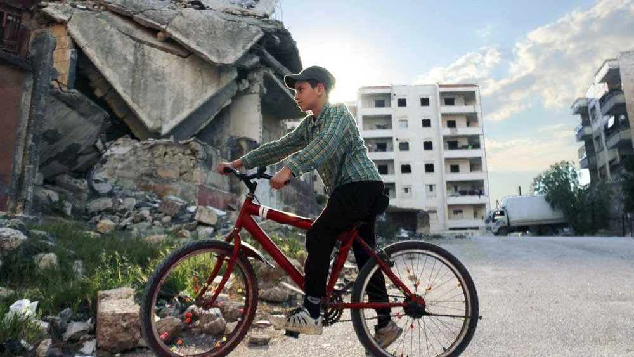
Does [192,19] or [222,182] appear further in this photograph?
[192,19]

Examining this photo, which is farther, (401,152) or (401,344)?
(401,152)

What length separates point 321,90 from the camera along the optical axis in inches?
112

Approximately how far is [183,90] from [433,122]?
147ft

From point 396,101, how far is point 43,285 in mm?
54720

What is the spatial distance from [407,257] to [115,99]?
49.9 ft

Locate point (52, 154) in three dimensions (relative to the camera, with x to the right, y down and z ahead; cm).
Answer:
(-540, -49, 812)

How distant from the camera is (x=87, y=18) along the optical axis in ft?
48.1

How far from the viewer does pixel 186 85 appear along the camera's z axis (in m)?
15.2

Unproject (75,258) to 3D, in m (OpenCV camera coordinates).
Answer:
(-2.69, 0.89, 4.43)

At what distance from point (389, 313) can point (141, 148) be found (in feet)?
32.5

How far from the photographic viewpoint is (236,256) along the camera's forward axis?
2676 millimetres

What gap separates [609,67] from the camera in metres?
39.6

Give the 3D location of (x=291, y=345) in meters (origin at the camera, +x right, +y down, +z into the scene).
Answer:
(-0.20, 1.32, 3.15)

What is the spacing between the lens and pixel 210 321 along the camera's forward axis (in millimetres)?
2990

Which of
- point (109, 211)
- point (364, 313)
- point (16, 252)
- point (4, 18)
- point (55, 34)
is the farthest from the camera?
point (55, 34)

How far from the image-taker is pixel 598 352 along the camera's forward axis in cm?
274

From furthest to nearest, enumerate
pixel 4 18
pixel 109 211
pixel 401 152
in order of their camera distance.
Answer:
pixel 401 152
pixel 109 211
pixel 4 18

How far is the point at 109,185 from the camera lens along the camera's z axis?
1018cm

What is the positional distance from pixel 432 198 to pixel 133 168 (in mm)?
45715

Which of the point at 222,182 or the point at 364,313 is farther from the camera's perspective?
the point at 222,182

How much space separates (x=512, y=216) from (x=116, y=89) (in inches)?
1283

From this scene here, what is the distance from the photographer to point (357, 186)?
8.71 ft
